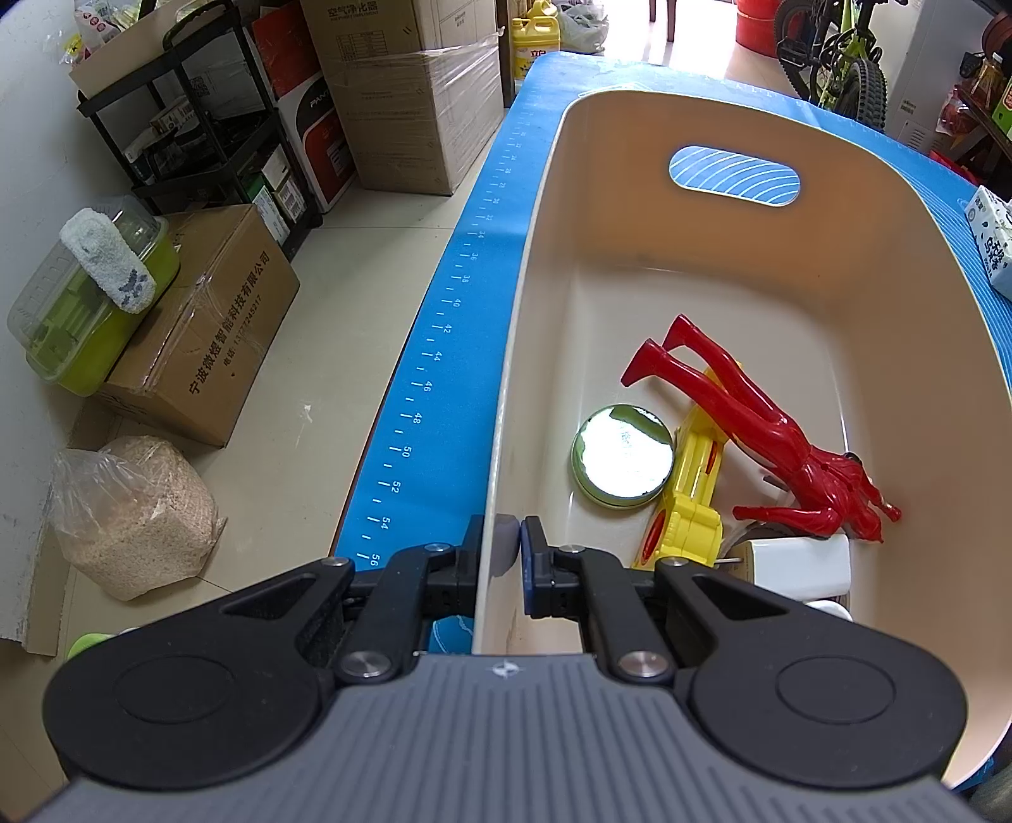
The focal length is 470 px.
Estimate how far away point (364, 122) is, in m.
0.835
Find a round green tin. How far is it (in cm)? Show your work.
Pixel: (623, 456)
Endpoints: (608, 506), (635, 406)
Span in the image = √((635 - 608)² + (506 - 406)²) = 104 px
Actual span ≈ 4.9 cm
Distance from the camera = focal length × actual span / span in the image = 470 × 4.9 / 104 = 22.1 cm
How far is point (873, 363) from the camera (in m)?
0.211
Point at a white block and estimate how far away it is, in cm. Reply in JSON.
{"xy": [797, 567], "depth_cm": 16.2}
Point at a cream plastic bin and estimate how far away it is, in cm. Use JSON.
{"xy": [886, 304], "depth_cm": 19.6}
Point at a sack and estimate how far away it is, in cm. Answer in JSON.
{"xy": [126, 513], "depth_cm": 53.7}
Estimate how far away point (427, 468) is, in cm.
23.6
